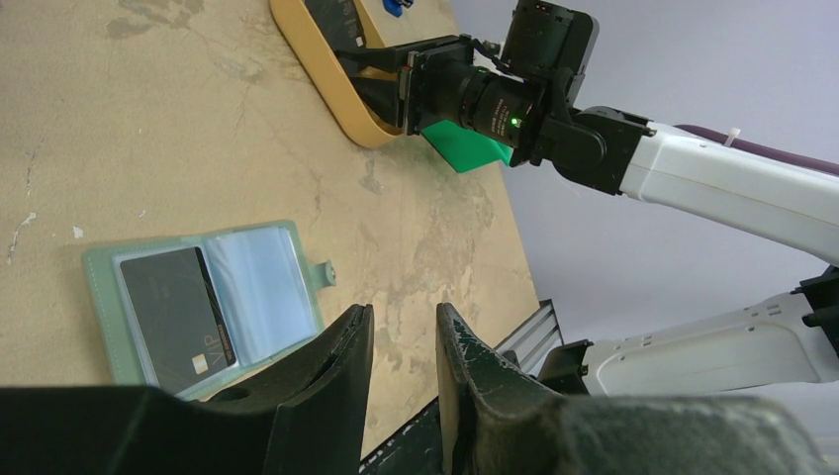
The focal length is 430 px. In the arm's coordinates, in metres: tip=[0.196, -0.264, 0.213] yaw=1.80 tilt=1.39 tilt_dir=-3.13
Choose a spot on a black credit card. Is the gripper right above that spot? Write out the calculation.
Black credit card: at (176, 307)
Where the gripper would land: (168, 368)
Offset right in the image ≈ -0.005 m
Offset up in the image ≈ 0.037 m
Image right, in the arm's axes = (cos(yaw), sin(yaw)) = (cos(1.80), sin(1.80)) = (-0.227, 0.974)
Image up, in the arm's axes = (-sin(yaw), cos(yaw)) = (-0.974, -0.227)
Move = offset right · image right + offset up · image up = -0.005 · (-0.227, 0.974) + 0.037 · (-0.974, -0.227) = (-0.035, -0.013) m
Target = tip + move = (0.196, -0.264) + (-0.035, -0.013) = (0.161, -0.277) m
Length of the move = √((-0.035)² + (-0.013)²) = 0.037 m
Lined up (within 0.02 m)? 0.037 ≥ 0.02, so no
